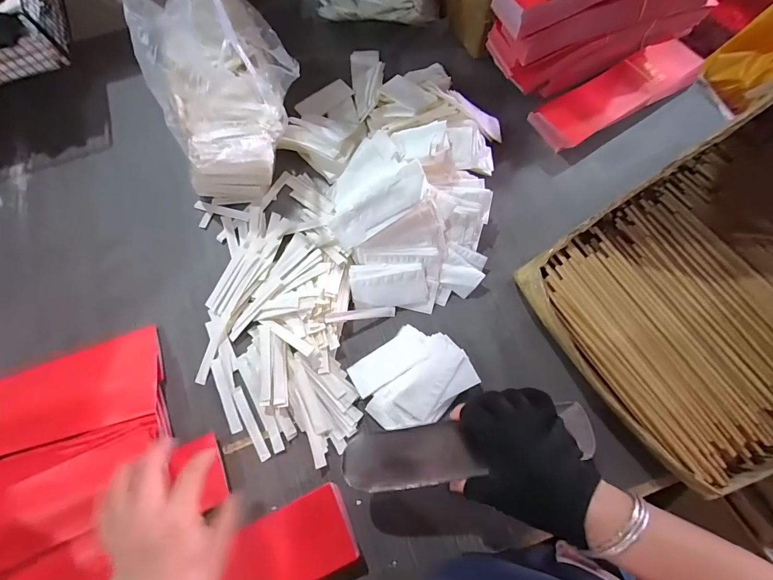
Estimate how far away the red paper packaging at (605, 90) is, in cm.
56.8
